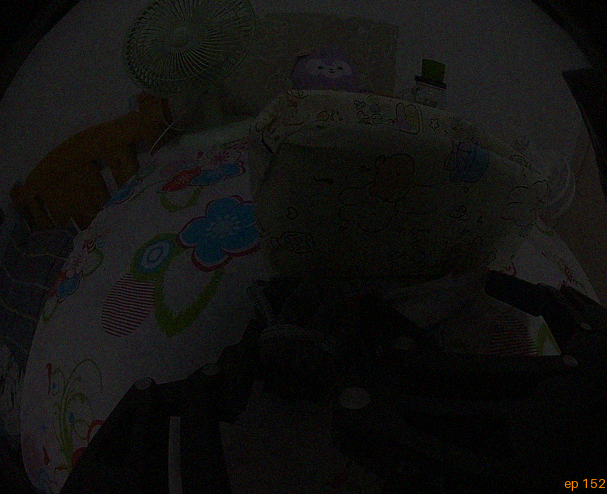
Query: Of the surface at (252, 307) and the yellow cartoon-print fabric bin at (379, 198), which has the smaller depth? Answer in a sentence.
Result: The yellow cartoon-print fabric bin at (379, 198) is nearer the lens.
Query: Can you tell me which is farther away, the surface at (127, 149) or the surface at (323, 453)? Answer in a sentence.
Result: It's the surface at (127, 149).
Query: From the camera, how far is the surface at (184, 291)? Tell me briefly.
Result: 5.8 inches, roughly.
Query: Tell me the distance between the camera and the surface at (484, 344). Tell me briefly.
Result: 4.5 inches.
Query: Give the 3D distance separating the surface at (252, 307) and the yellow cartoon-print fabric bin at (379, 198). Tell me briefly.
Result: roughly 3.8 inches
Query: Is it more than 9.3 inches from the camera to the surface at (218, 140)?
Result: Yes
